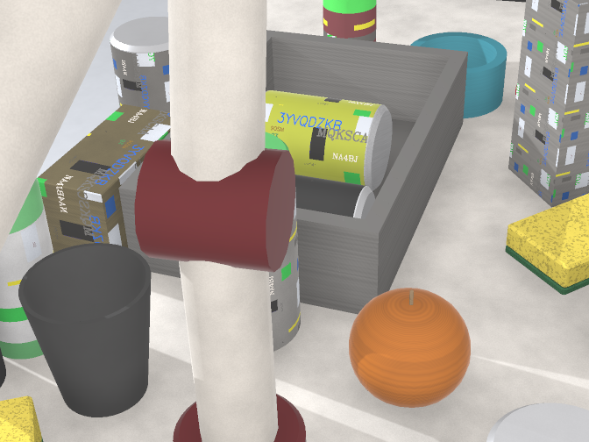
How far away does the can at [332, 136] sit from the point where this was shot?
About 80.0cm
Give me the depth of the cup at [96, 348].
About 58.8cm
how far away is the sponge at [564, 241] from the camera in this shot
About 73.2cm
